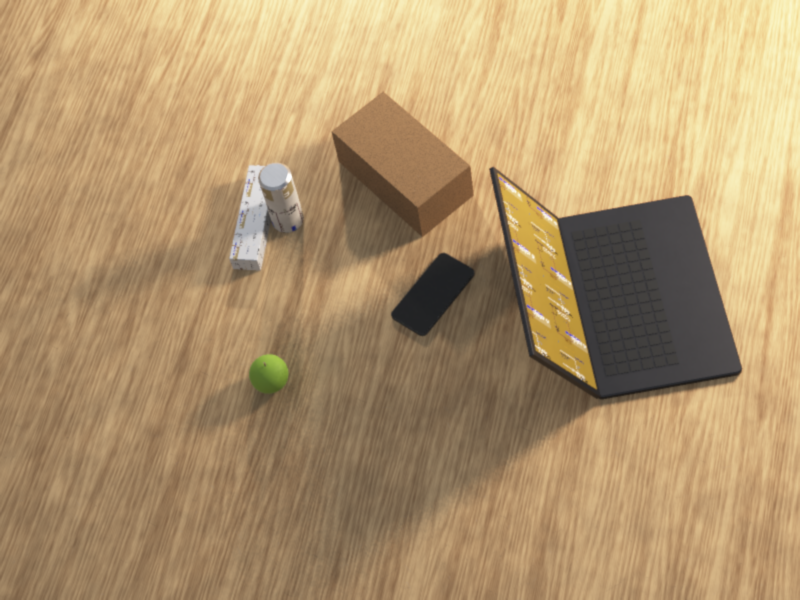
Tell me the distance from the viewpoint to the laptop located at column 617, row 293. No need to be exact.
Answer:
Around 2.4 meters
Camera-to-box located at column 251, row 225 range? No need to be exact.
Answer:
Around 2.5 meters
What's the length of the vector from the laptop located at column 617, row 293 to the phone located at column 432, row 294? No need to be exact.
Answer:
Around 0.3 meters
